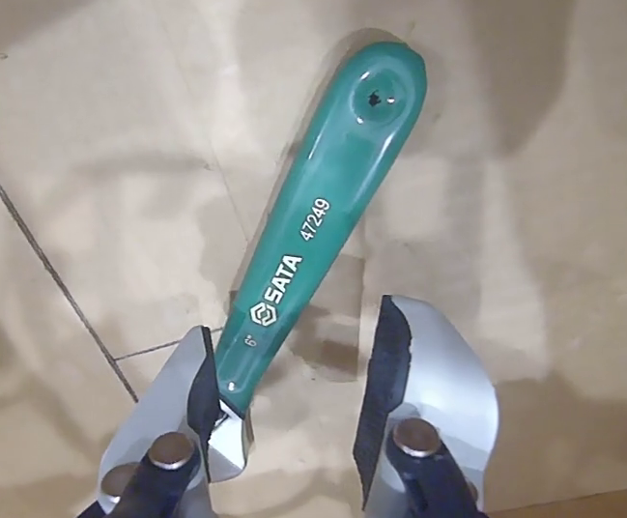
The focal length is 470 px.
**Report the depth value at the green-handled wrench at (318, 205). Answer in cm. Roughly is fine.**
Around 11cm.

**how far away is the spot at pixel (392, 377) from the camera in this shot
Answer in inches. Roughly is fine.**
Estimated at 4in.

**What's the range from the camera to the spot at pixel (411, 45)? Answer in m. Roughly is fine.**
That's 0.11m.

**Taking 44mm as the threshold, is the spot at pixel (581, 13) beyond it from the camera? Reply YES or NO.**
YES

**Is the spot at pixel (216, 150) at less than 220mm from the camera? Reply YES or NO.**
YES

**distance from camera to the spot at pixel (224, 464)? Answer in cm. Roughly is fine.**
Roughly 14cm.

